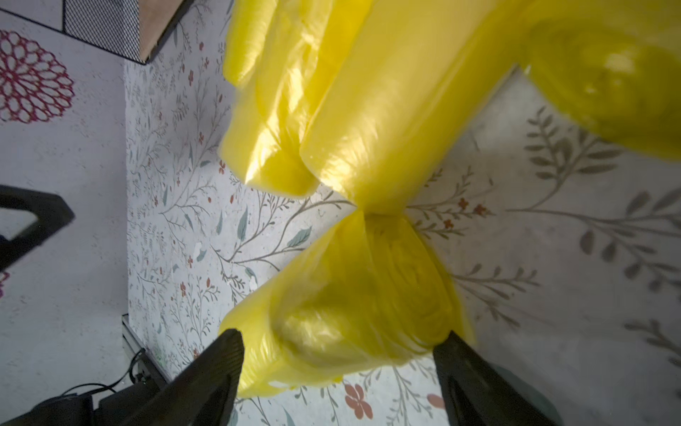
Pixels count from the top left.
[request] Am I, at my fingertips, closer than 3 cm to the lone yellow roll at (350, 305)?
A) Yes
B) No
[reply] A)
